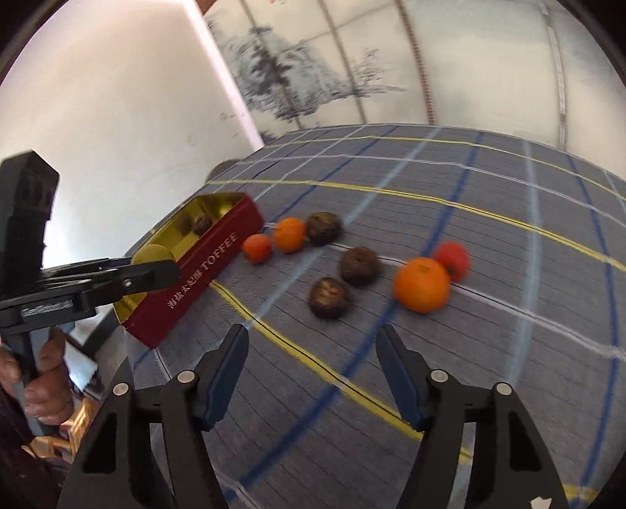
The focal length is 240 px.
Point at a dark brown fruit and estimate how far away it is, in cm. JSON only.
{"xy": [329, 297], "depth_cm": 17.6}
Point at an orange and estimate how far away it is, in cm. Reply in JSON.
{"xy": [422, 283], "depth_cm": 14.5}
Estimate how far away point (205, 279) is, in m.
0.269
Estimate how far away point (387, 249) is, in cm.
21.6
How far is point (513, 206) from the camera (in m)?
0.194
